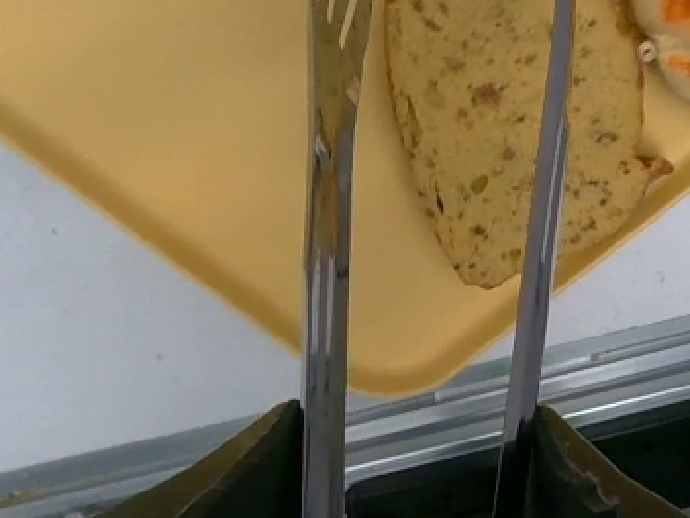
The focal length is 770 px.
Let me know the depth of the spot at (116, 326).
The depth is 12.3 inches.
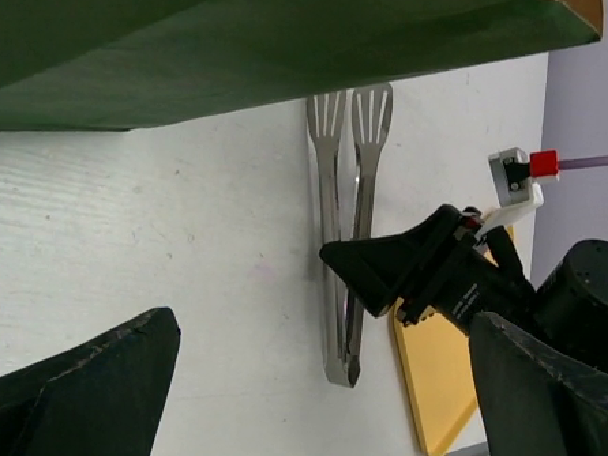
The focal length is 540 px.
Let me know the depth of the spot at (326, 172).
The depth is 18.6 inches.
